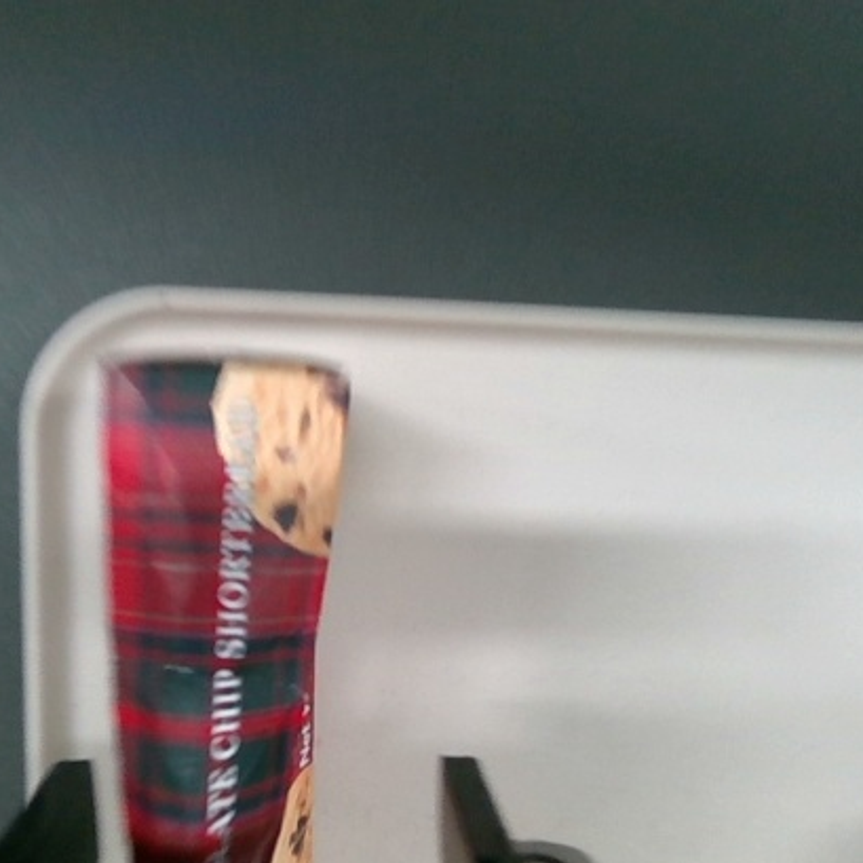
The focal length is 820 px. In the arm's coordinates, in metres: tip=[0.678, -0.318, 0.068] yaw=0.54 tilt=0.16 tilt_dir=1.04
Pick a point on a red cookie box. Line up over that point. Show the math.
Red cookie box: pixel (216, 657)
Going straight down, the gripper lands at: (259, 779)
Offset right in the image ≈ -0.008 m
Offset up in the image ≈ 0.033 m
Image right, in the arm's axes = (cos(yaw), sin(yaw)) = (cos(0.54), sin(0.54)) = (0.858, 0.514)
Image up, in the arm's axes = (-sin(yaw), cos(yaw)) = (-0.514, 0.858)
Move = offset right × image right + offset up × image up = -0.008 × (0.858, 0.514) + 0.033 × (-0.514, 0.858) = (-0.024, 0.024) m
Goal = tip + move = (0.678, -0.318) + (-0.024, 0.024) = (0.654, -0.294) m
Length of the move = √((-0.024)² + 0.024²) = 0.034 m
Lined up to begin with (within 0.02 m)? 0.034 ≥ 0.02, so no
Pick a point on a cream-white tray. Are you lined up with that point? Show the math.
Cream-white tray: pixel (650, 634)
Going straight down, the gripper lands at: (259, 779)
Offset right in the image ≈ 0.119 m
Offset up in the image ≈ 0.010 m
Image right, in the arm's axes = (cos(yaw), sin(yaw)) = (cos(0.54), sin(0.54)) = (0.858, 0.514)
Image up, in the arm's axes = (-sin(yaw), cos(yaw)) = (-0.514, 0.858)
Move = offset right × image right + offset up × image up = 0.119 × (0.858, 0.514) + 0.010 × (-0.514, 0.858) = (0.097, 0.070) m
Goal = tip + move = (0.678, -0.318) + (0.097, 0.070) = (0.775, -0.248) m
Length of the move = √(0.097² + 0.070²) = 0.120 m
Lined up (within 0.02 m)? 0.120 ≥ 0.02, so no
